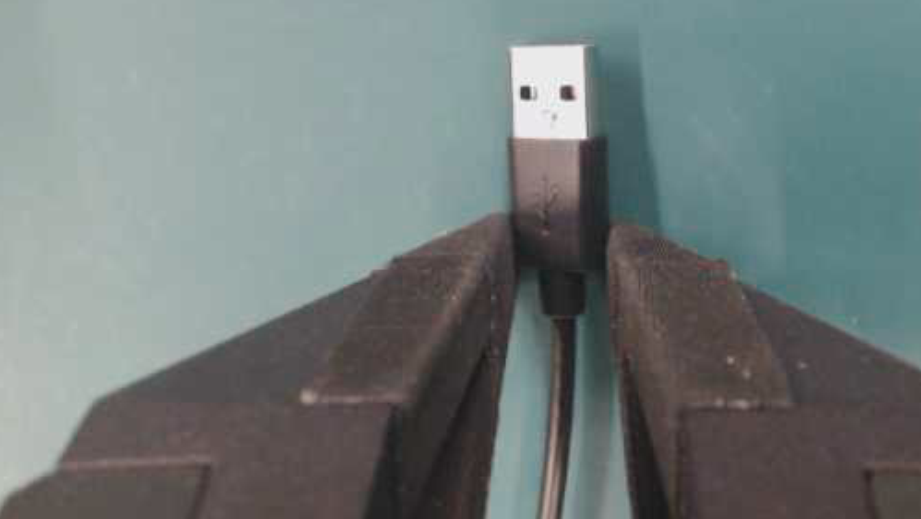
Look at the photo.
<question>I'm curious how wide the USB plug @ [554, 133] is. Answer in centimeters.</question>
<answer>1.5 centimeters.</answer>
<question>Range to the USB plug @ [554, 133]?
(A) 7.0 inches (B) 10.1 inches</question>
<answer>A</answer>
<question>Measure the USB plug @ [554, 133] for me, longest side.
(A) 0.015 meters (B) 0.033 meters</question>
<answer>B</answer>
